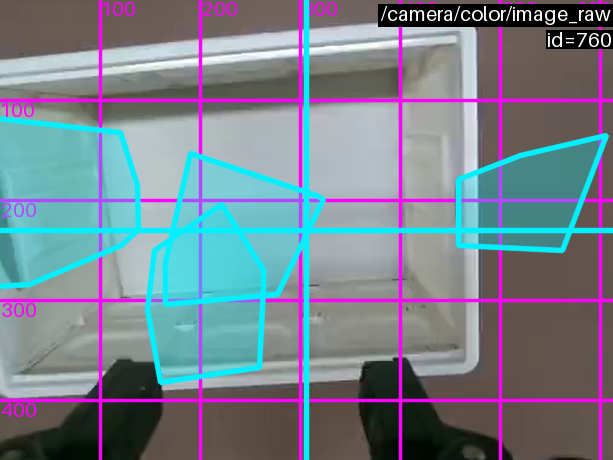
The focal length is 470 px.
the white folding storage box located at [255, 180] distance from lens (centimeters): 55
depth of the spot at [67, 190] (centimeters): 49
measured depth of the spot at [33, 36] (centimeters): 55
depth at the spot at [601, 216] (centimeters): 59
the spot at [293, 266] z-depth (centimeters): 57
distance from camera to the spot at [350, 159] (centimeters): 55
